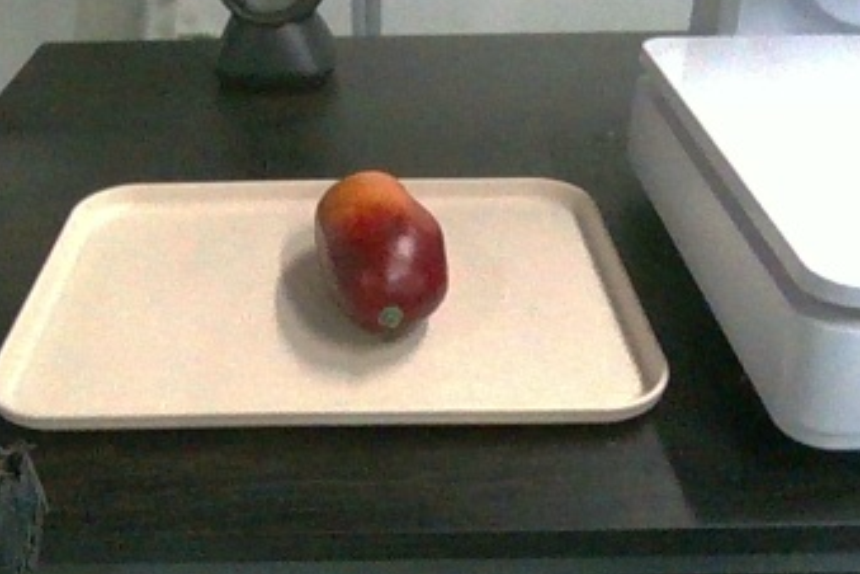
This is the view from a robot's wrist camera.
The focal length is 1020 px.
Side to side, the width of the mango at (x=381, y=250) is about 5.8 centimeters.
